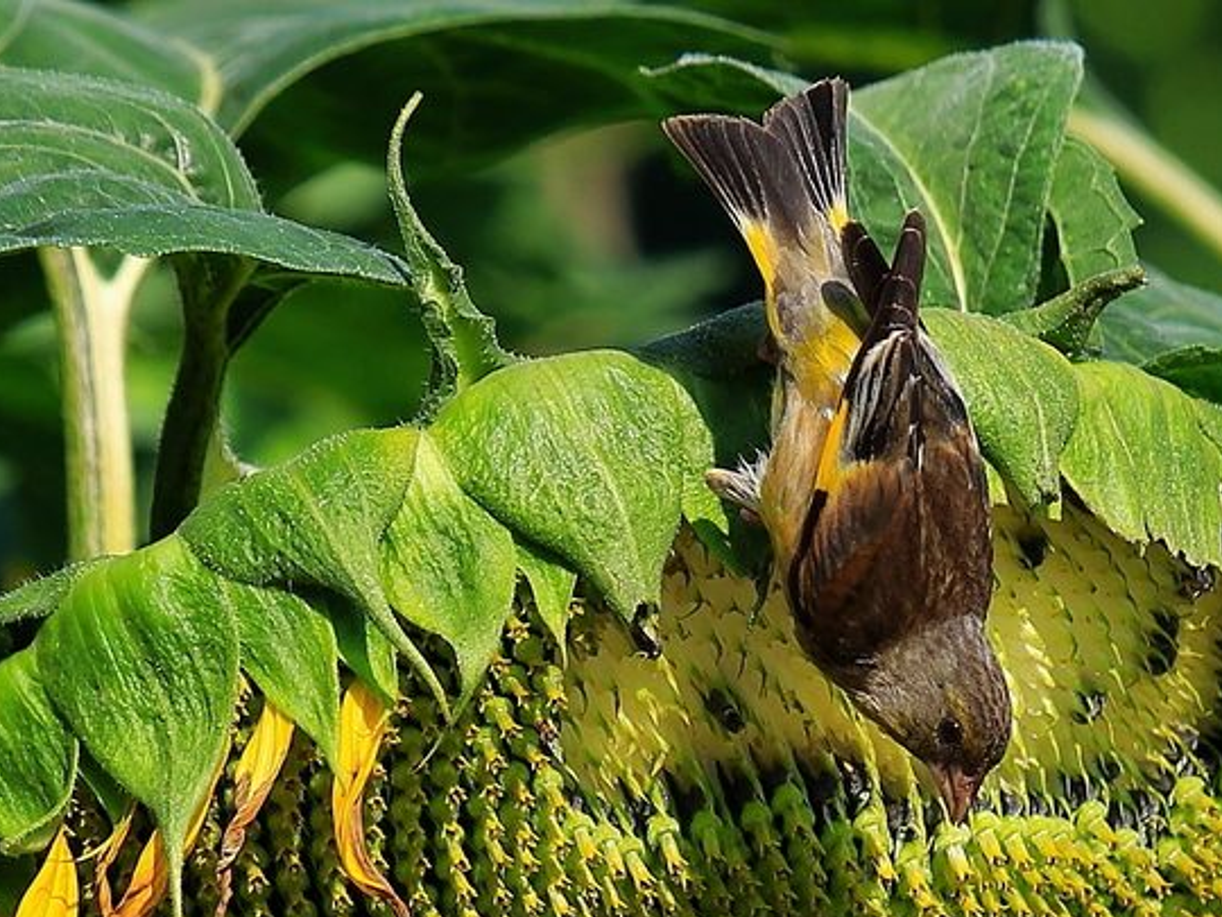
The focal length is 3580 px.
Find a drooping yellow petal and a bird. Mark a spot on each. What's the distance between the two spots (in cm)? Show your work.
Drooping yellow petal: pixel (354, 820), depth: about 62.8 cm
Bird: pixel (861, 447), depth: about 68.6 cm
Difference in the image plane: about 11.5 cm
Depth difference = 68.6 - 62.8 = 5.8 cm
Straight-line distance = sqrt(difference in the image plane^2 + depth difference^2) = sqrt(11.5^2 + 5.8^2) = 12.9 cm
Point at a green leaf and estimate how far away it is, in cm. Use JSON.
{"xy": [145, 684], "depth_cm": 61.2}
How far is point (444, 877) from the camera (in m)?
0.646
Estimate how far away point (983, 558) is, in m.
0.661
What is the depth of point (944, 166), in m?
0.736
